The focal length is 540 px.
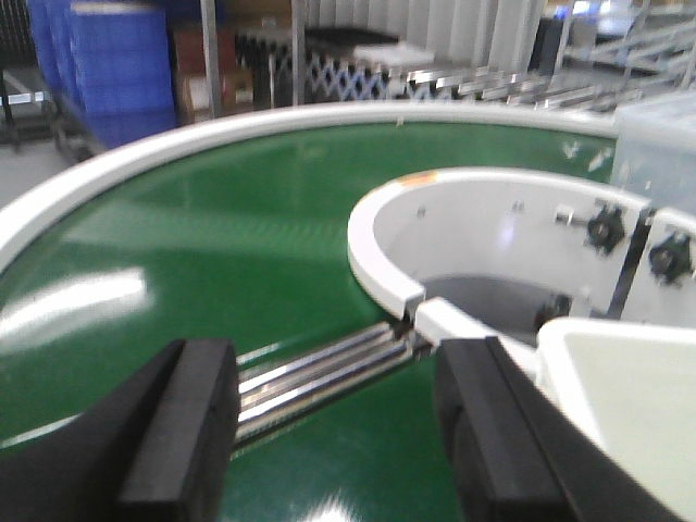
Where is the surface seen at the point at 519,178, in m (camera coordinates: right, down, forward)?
(0.369, -0.115, 1.060)

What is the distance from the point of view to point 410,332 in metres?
0.68

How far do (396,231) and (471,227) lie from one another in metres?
0.19

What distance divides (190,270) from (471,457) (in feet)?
2.43

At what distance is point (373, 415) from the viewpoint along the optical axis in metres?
0.56

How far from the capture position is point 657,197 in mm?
1024

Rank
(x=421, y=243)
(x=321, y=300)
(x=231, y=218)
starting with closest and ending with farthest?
(x=321, y=300) < (x=231, y=218) < (x=421, y=243)

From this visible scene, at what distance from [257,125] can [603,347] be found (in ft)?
3.84

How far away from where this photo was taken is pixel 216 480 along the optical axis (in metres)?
0.10

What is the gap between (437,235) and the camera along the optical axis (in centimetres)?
108.6

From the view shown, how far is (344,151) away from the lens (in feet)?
4.27

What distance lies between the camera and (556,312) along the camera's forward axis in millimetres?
1085

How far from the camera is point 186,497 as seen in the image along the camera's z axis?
83 mm

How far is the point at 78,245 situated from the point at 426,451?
2.025ft

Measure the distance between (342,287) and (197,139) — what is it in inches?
26.10

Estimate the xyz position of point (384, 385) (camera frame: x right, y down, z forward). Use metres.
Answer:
(0.058, 0.165, 0.598)

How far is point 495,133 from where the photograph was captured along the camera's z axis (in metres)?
1.48

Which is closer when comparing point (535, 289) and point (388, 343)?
point (388, 343)

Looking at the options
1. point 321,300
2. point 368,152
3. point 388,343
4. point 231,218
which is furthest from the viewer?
point 368,152

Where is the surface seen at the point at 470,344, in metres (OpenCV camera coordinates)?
(0.029, 0.023, 0.115)

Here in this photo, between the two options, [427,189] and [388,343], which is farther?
[427,189]

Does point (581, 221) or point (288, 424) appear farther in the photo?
point (581, 221)

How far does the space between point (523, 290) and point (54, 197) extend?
0.92 m
